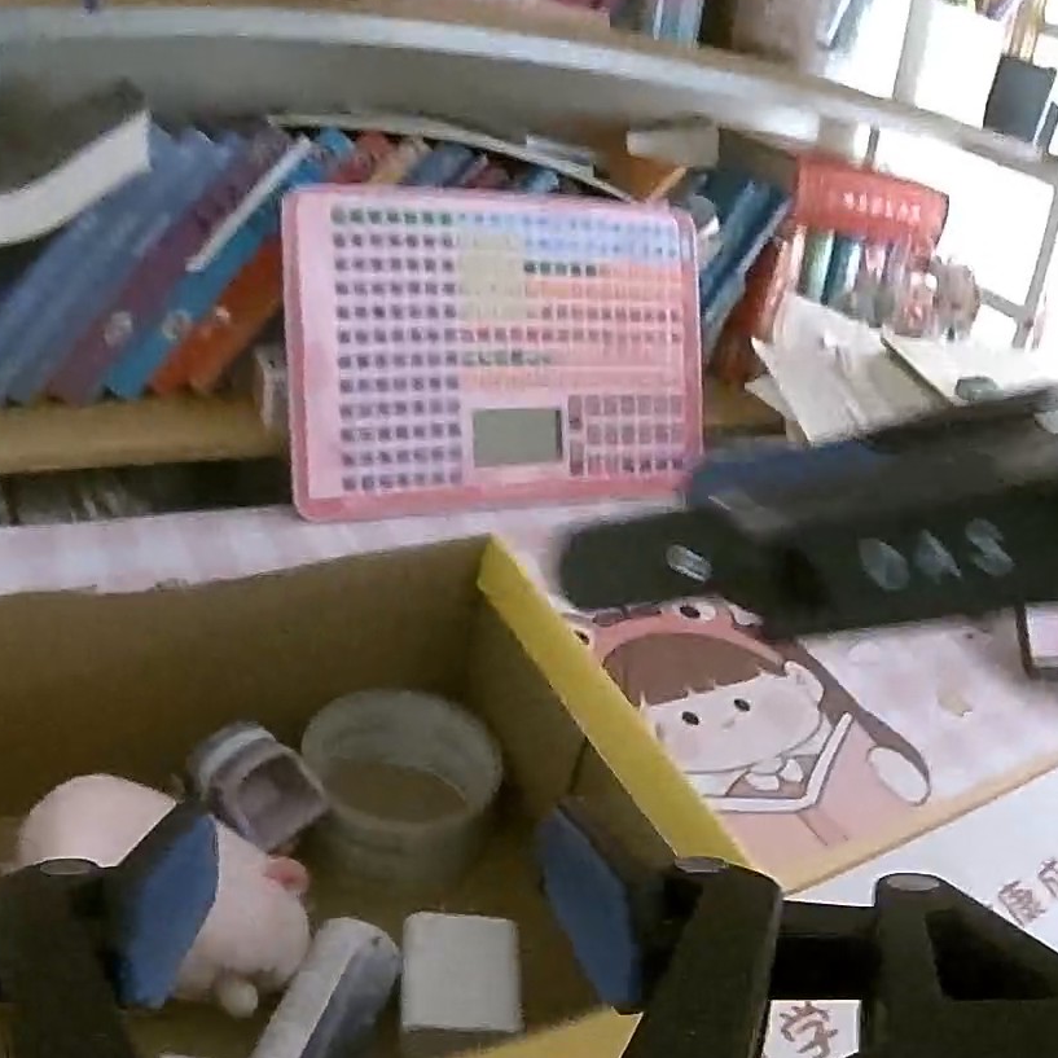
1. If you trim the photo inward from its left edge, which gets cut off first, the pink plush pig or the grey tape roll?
the pink plush pig
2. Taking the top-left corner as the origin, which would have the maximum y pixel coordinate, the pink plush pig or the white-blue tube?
the white-blue tube
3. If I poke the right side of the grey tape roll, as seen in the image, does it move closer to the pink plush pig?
yes
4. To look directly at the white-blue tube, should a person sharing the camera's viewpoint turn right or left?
left
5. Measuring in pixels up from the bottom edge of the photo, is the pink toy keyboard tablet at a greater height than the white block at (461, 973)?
yes
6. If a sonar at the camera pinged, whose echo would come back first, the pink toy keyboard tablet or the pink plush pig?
the pink plush pig
